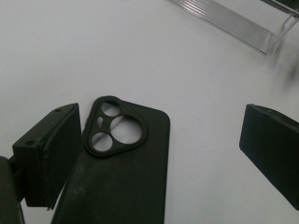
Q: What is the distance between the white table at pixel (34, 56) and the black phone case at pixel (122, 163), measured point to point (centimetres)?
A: 15.4 cm
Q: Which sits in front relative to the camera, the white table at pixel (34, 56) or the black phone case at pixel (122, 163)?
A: The black phone case
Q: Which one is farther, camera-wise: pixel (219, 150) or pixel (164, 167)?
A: Pixel (219, 150)
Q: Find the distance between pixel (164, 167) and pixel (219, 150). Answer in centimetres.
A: 7.3 cm
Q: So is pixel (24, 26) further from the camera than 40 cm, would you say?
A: No
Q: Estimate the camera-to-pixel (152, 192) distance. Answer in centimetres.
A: 15.8 cm
